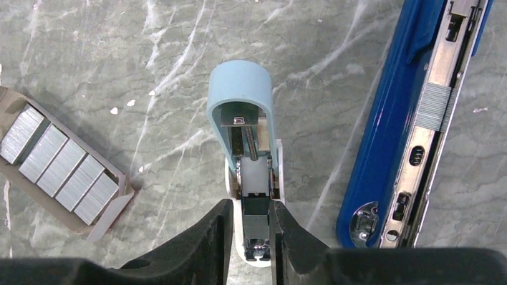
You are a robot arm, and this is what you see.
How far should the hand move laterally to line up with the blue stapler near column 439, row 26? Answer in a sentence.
The lateral move that lines the hand up with the blue stapler near column 439, row 26 is 0.078 meters right.

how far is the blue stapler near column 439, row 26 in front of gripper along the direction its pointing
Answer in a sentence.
Along the gripper's pointing direction, the blue stapler near column 439, row 26 lies ahead of the fingertips by 0.045 meters.

